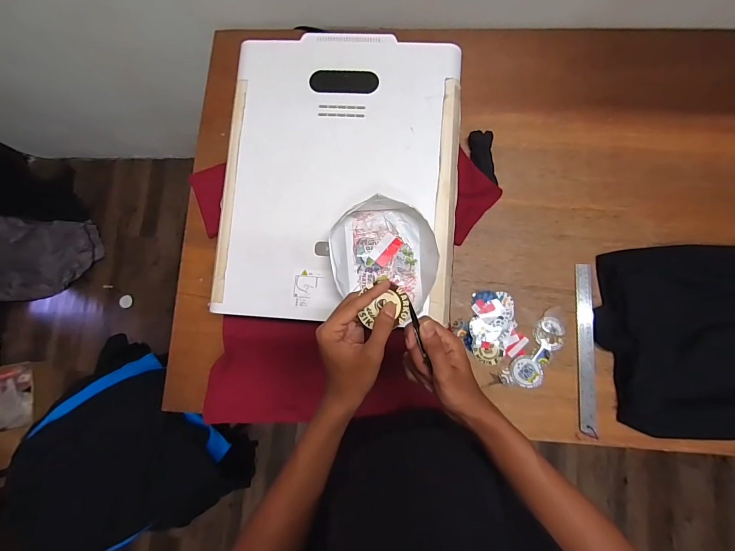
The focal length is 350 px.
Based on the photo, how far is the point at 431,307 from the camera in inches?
22.12

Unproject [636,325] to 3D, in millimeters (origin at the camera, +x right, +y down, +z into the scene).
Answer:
(526, 99, 679)

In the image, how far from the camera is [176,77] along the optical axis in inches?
68.91

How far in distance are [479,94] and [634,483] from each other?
5.125 ft

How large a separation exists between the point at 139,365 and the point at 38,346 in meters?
1.24

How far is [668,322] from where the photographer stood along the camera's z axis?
0.68 metres

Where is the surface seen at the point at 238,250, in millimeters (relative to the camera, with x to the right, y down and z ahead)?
(-220, -42, 593)

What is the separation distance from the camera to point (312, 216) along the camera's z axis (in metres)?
0.59

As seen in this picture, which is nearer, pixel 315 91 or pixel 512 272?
pixel 315 91

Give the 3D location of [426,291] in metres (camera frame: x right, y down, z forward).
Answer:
(0.096, 0.026, 0.565)

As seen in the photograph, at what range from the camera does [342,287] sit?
530 mm

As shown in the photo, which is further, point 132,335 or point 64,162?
point 64,162

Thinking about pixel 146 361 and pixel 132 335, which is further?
pixel 132 335

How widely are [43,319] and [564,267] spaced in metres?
2.17

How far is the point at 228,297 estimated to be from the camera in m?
0.59

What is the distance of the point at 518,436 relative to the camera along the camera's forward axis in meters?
0.40

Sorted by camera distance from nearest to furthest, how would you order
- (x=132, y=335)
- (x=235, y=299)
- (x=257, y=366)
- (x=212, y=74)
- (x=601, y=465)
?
(x=235, y=299)
(x=257, y=366)
(x=212, y=74)
(x=601, y=465)
(x=132, y=335)

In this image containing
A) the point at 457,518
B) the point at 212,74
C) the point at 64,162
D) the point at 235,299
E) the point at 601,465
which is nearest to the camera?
the point at 457,518

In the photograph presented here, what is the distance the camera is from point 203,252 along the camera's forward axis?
77.7 cm

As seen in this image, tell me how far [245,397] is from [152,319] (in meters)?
1.20

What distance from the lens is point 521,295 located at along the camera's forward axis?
0.72m

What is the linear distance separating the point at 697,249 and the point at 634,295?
0.15m

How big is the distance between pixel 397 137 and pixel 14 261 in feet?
6.35
